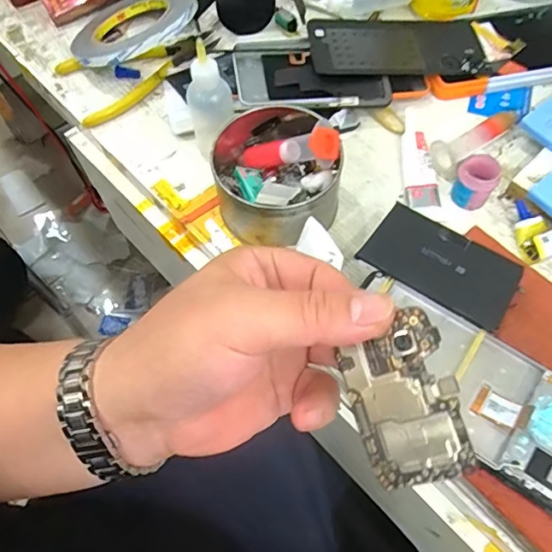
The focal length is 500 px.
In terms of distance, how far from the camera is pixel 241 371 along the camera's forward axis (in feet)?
0.666

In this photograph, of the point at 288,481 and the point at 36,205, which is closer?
the point at 288,481

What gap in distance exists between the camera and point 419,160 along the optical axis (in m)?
0.403

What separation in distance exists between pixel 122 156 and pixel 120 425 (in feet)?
0.933

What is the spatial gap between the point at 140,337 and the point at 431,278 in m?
0.200

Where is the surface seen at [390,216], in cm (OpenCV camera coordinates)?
(8.3, -4.3, 35.8)

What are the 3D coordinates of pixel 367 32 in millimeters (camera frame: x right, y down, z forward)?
(86, -229, 469)

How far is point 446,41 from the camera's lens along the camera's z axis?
1.518 feet

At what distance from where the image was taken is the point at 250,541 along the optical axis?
1.432 ft

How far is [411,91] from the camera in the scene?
44.2cm

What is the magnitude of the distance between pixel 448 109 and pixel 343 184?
0.419 ft

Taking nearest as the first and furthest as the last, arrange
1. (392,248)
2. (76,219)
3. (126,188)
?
(392,248) < (126,188) < (76,219)

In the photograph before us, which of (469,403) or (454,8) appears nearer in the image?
(469,403)

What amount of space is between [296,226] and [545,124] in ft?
0.741

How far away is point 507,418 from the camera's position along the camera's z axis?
0.933ft

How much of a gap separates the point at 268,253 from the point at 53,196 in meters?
1.333

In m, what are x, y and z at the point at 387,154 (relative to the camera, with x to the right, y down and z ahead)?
(0.096, -0.104, 0.427)

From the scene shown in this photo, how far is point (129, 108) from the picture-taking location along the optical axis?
461 millimetres

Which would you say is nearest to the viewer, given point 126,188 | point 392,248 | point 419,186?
point 392,248

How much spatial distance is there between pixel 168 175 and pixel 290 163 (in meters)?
0.110

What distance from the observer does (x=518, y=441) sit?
28.0 centimetres

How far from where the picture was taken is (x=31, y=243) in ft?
4.357

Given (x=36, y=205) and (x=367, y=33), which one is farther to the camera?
(x=36, y=205)
